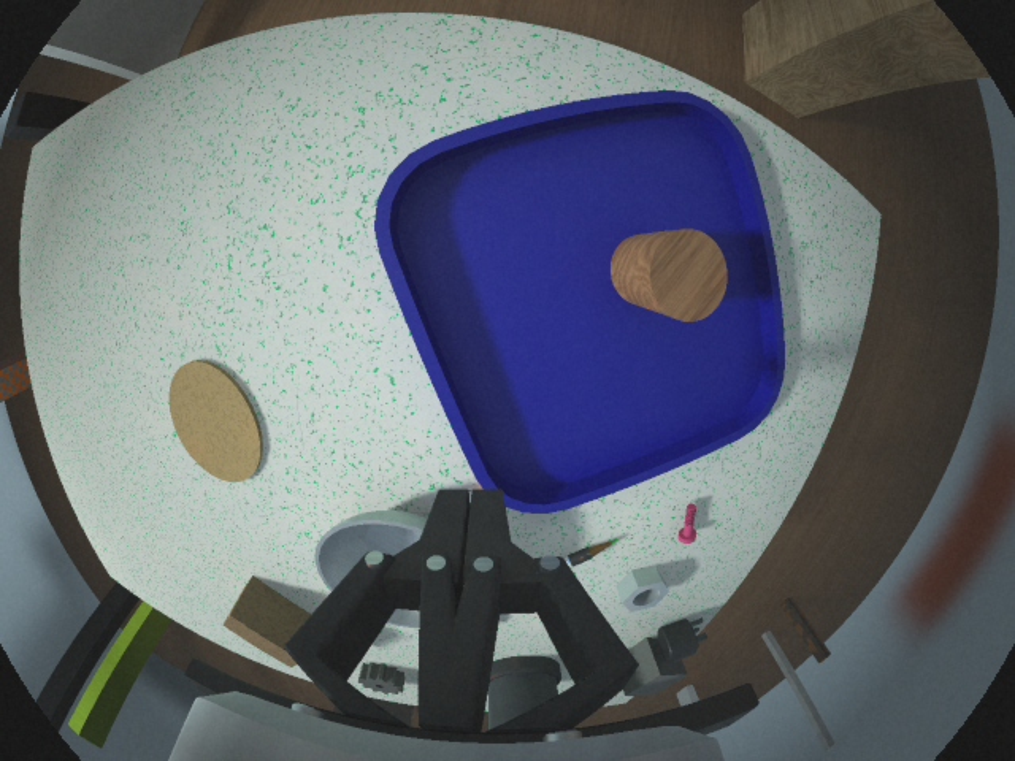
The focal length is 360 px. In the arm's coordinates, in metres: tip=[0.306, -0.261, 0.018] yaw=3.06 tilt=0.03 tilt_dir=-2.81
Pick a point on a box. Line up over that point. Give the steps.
Box: pixel (265, 619)
Spot straight below the gripper: (478, 395)
Offset right in the image ≈ -0.215 m
Offset up in the image ≈ -0.213 m
Image right, in the arm's axes = (cos(yaw), sin(yaw)) = (cos(3.06), sin(3.06)) = (-0.997, 0.082)
Image up, in the arm's axes = (-sin(yaw), cos(yaw)) = (-0.082, -0.997)
Move = offset right × image right + offset up × image up = -0.215 × (-0.997, 0.082) + (-0.213) × (-0.082, -0.997) = (0.232, 0.195) m
New position = tip + move = (0.306, -0.261) + (0.232, 0.195) = (0.538, -0.066) m
Distance to move = √(0.232² + 0.195²) = 0.303 m
Lined up before moving (within 0.02 m)? 0.303 ≥ 0.02, so no
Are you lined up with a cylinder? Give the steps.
Cylinder: pixel (671, 273)
Spot straight below the gripper: (478, 395)
Offset right in the image ≈ 0.081 m
Offset up in the image ≈ 0.071 m
Image right, in the arm's axes = (cos(yaw), sin(yaw)) = (cos(3.06), sin(3.06)) = (-0.997, 0.082)
Image up, in the arm's axes = (-sin(yaw), cos(yaw)) = (-0.082, -0.997)
Move = offset right × image right + offset up × image up = 0.081 × (-0.997, 0.082) + 0.071 × (-0.082, -0.997) = (-0.087, -0.064) m
New position = tip + move = (0.306, -0.261) + (-0.087, -0.064) = (0.219, -0.325) m
Distance to move = √((-0.087)² + (-0.064)²) = 0.108 m
Lined up (within 0.02 m)? 0.108 ≥ 0.02, so no
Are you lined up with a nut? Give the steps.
Nut: pixel (638, 584)
Spot straight below the gripper: (478, 395)
Offset right in the image ≈ 0.121 m
Offset up in the image ≈ -0.165 m
Image right, in the arm's axes = (cos(yaw), sin(yaw)) = (cos(3.06), sin(3.06)) = (-0.997, 0.082)
Image up, in the arm's axes = (-sin(yaw), cos(yaw)) = (-0.082, -0.997)
Move = offset right × image right + offset up × image up = 0.121 × (-0.997, 0.082) + (-0.165) × (-0.082, -0.997) = (-0.107, 0.174) m
New position = tip + move = (0.306, -0.261) + (-0.107, 0.174) = (0.199, -0.087) m
Distance to move = √((-0.107)² + 0.174²) = 0.204 m
Lined up (within 0.02 m)? 0.204 ≥ 0.02, so no
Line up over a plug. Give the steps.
Plug: pixel (679, 639)
Spot straight below the gripper: (478, 395)
Offset right in the image ≈ 0.193 m
Offset up in the image ≈ -0.272 m
Image right, in the arm's axes = (cos(yaw), sin(yaw)) = (cos(3.06), sin(3.06)) = (-0.997, 0.082)
Image up, in the arm's axes = (-sin(yaw), cos(yaw)) = (-0.082, -0.997)
Move = offset right × image right + offset up × image up = 0.193 × (-0.997, 0.082) + (-0.272) × (-0.082, -0.997) = (-0.170, 0.287) m
New position = tip + move = (0.306, -0.261) + (-0.170, 0.287) = (0.136, 0.026) m
Distance to move = √((-0.170)² + 0.287²) = 0.334 m
Lined up before moving (within 0.02 m)? 0.334 ≥ 0.02, so no
